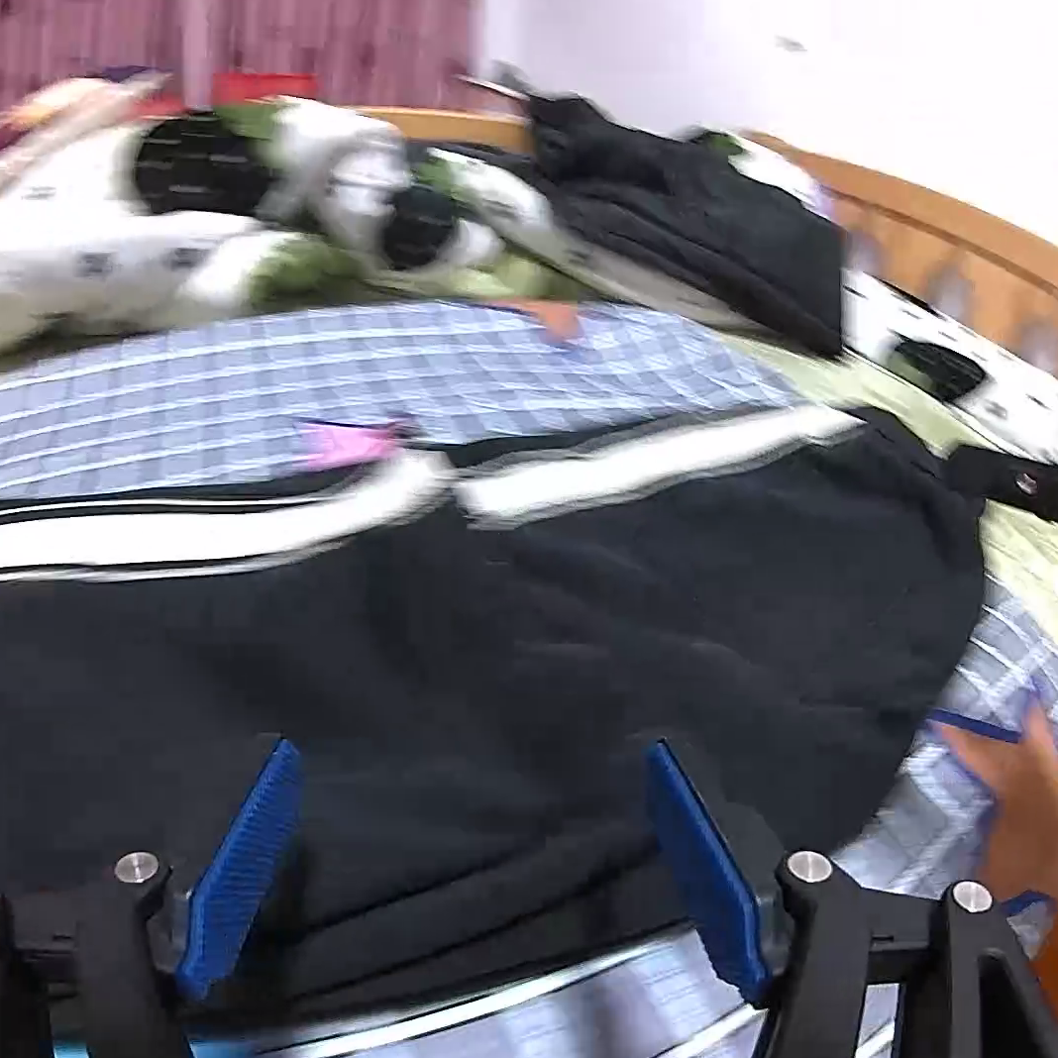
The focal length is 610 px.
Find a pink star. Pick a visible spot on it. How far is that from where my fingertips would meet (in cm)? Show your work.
Where the fingertips would meet: at (471, 744), depth ≈ 13.1 cm
Pink star: at (336, 446), depth ≈ 37.9 cm
Forward = object depth − fingertip depth = 37.9 − 13.1 = 24.8 cm
Right of the fingertips ≈ -8.8 cm
Down from the fingertips ≈ -12.5 cm
Straight-line distance = √(forward² + right² + down²) = √(24.8² + (-8.8)² + (-12.5)²) = 29.1 cm
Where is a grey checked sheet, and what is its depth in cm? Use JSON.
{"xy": [633, 1054], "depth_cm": 13.4}
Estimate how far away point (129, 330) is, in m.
0.539
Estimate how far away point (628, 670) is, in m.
0.238
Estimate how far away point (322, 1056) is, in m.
0.128
